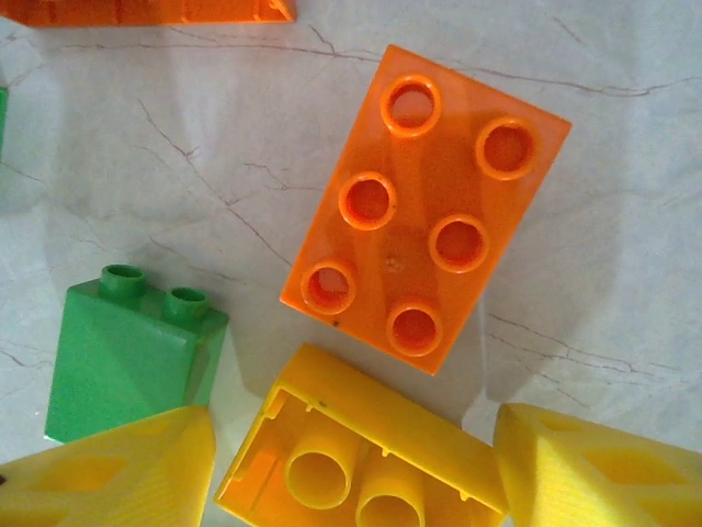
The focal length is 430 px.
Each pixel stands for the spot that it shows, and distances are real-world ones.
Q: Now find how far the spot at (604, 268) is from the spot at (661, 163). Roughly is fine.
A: Straight-line distance, the spot at (661, 163) to the spot at (604, 268): 2 cm.
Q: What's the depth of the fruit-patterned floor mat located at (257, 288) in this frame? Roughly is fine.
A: I don't see any fruit-patterned floor mat in this image.
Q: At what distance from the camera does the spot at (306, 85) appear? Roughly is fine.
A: The spot at (306, 85) appears at a camera distance of 9 cm.
